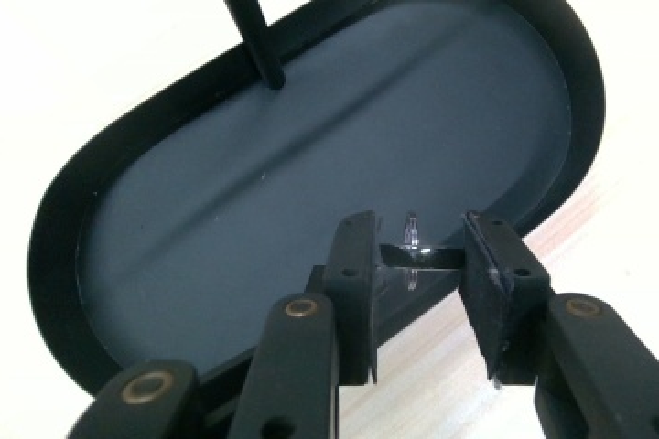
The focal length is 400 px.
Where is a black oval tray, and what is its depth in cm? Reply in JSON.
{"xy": [432, 117], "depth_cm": 22.7}
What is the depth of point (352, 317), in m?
0.076
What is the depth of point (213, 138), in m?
0.211
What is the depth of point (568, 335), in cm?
6.4
